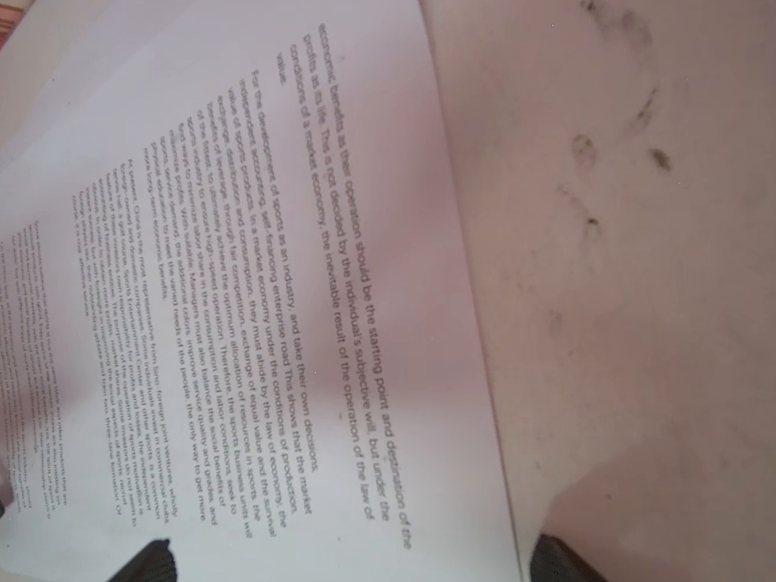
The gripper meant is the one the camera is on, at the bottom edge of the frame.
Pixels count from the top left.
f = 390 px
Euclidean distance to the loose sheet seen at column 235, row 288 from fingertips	9.2 cm
